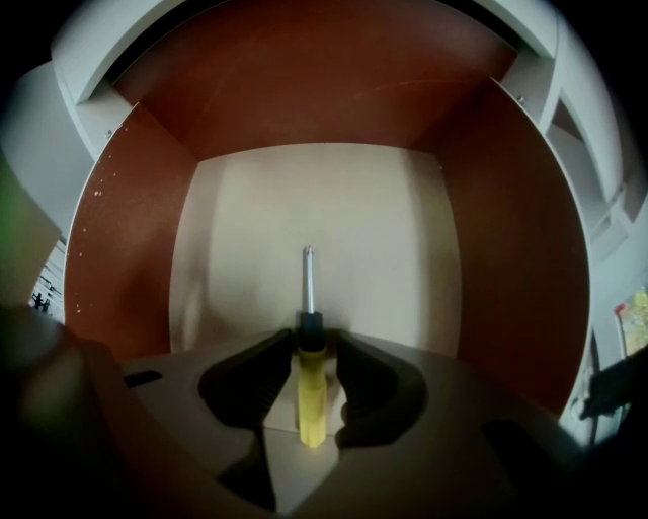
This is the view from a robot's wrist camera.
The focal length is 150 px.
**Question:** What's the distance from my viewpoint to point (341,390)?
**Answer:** 9.9 cm

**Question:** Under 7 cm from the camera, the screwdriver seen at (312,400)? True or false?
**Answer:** false

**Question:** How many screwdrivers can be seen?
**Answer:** There is one screwdriver.

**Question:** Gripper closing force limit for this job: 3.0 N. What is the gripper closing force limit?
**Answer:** The gripper closing force limit is 3.0 N.

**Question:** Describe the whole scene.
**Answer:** A wrist or gripper camera looks into a box-like space with reddish-brown sides and a pale cream base. Dark gripper fingers are around a screwdriver with a yellow and black handle, its metal shaft pointing away from the camera. White structures surround the space, and the corners of the image are dark.

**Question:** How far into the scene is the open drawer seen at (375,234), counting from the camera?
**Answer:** 11.6 cm

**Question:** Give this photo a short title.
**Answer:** Gripper with a screwdriver over a drawer

